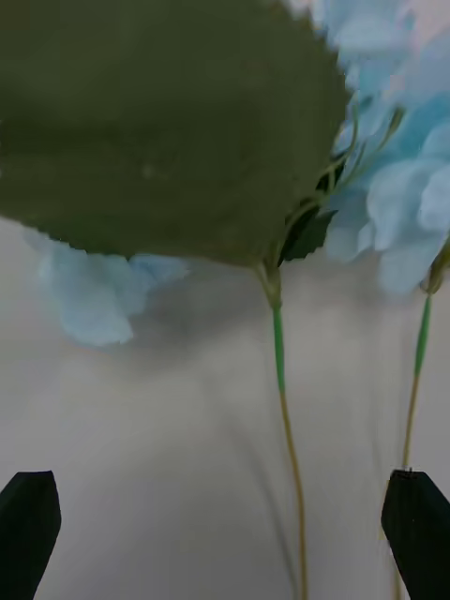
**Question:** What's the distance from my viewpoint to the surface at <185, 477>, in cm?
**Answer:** 18.0 centimeters

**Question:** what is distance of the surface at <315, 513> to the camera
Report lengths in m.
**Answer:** 0.203 meters

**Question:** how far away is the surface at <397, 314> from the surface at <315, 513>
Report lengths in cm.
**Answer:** 12.8 centimeters

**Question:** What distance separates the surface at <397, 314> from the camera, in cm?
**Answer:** 23.3 centimeters

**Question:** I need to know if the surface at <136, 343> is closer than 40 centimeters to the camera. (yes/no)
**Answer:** yes

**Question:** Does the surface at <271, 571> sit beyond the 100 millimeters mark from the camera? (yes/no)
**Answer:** yes

